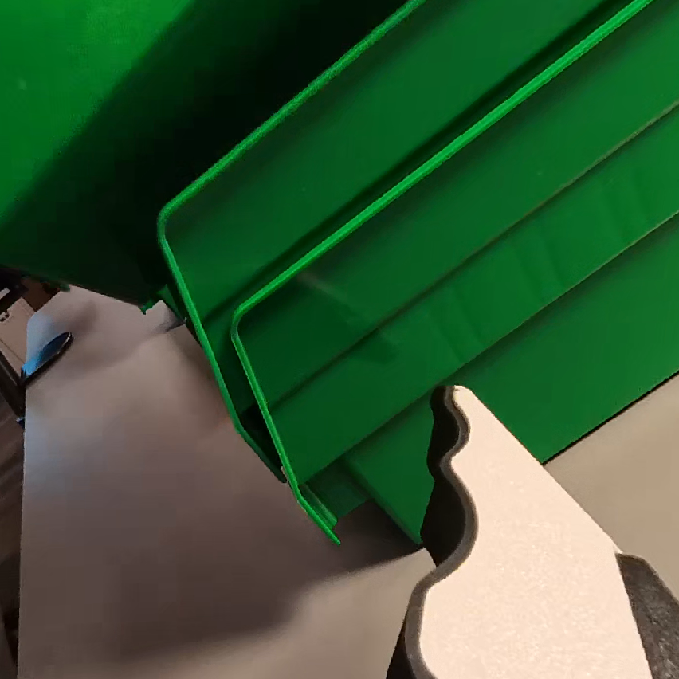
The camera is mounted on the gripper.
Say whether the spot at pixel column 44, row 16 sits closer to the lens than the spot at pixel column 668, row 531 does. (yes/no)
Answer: Yes
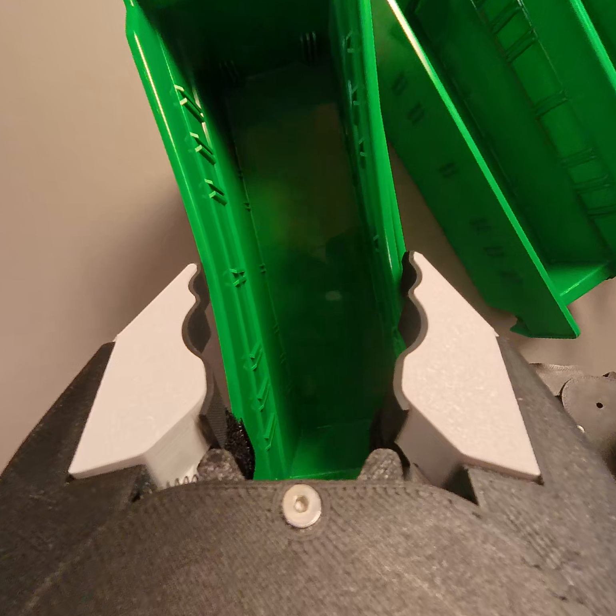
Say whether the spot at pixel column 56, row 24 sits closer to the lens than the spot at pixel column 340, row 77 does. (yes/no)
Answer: No
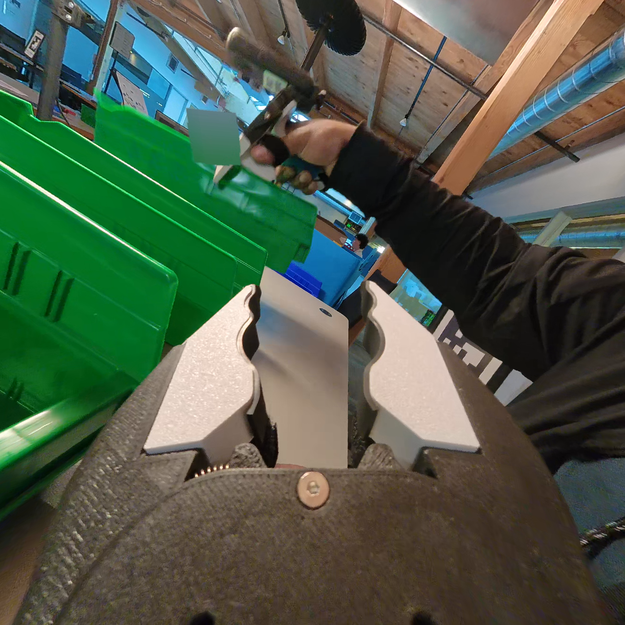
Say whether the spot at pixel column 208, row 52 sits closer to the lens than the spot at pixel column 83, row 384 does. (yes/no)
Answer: No
